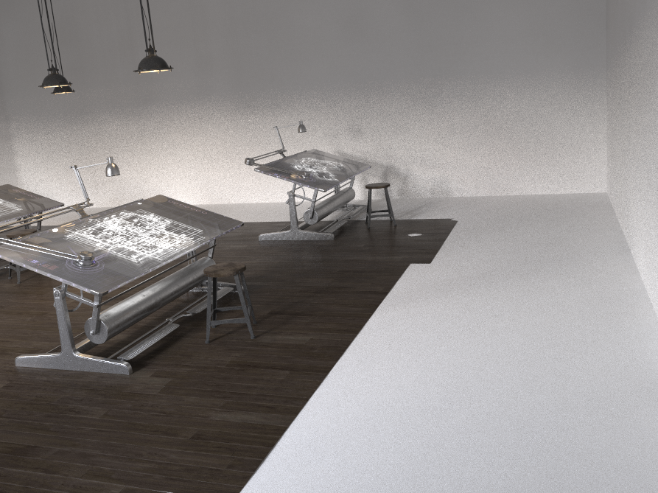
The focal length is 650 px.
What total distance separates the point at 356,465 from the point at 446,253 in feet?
12.7

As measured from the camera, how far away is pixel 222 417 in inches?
147

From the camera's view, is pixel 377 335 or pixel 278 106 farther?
pixel 278 106

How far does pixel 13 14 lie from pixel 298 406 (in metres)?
10.8

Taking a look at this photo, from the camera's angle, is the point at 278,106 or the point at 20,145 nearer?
the point at 278,106

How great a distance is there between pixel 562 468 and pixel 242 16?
8872mm

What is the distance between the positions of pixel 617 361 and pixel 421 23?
6638mm

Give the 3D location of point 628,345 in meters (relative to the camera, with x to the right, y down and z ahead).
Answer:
(1.90, 0.63, 4.19)

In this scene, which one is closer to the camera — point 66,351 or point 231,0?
point 66,351

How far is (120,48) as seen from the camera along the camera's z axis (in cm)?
1100

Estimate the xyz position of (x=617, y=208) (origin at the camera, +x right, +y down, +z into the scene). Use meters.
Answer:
(3.34, -0.45, 7.57)

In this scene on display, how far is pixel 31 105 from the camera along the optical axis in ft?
39.0

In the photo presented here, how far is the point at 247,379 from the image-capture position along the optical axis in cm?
418

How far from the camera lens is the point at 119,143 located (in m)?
11.5

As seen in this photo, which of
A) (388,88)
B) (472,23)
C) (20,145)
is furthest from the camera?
(20,145)

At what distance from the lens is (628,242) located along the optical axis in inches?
253

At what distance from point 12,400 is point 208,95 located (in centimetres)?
737

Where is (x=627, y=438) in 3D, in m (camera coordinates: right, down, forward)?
(1.43, 0.92, 3.18)

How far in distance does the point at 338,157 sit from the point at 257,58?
230cm

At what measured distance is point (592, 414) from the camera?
3.41 m

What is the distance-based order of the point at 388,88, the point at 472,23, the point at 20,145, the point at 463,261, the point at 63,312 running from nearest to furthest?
the point at 63,312, the point at 463,261, the point at 472,23, the point at 388,88, the point at 20,145

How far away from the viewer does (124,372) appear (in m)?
4.43

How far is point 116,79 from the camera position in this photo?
11181 mm
